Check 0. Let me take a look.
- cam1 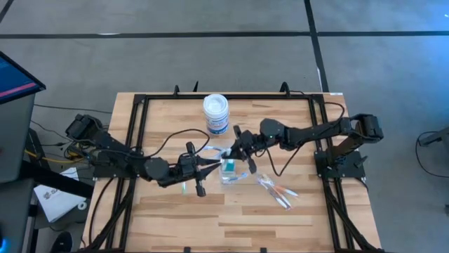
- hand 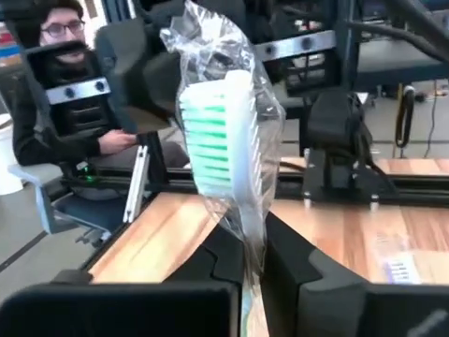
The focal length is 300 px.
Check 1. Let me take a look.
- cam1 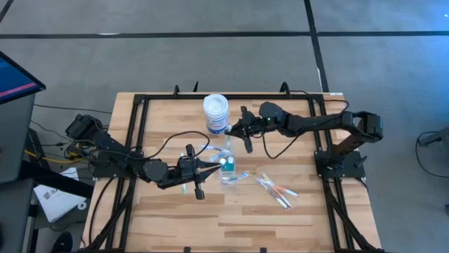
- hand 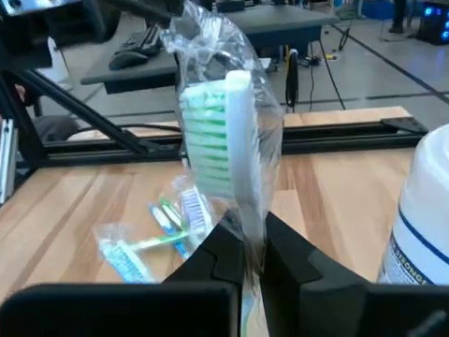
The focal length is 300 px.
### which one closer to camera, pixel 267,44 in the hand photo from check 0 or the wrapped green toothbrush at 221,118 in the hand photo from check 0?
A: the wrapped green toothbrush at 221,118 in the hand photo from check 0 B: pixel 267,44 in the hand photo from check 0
A: the wrapped green toothbrush at 221,118 in the hand photo from check 0

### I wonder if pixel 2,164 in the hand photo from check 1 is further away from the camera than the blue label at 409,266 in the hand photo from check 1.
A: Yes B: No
A: Yes

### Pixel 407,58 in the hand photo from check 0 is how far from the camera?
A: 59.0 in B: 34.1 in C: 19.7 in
B: 34.1 in

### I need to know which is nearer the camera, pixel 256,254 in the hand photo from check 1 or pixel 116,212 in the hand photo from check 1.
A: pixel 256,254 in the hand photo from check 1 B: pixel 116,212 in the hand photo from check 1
A: pixel 256,254 in the hand photo from check 1

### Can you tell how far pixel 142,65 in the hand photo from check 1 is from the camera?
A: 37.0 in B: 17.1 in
A: 37.0 in

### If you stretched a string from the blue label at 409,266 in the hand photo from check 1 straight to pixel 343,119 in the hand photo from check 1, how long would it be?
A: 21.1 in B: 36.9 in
A: 21.1 in

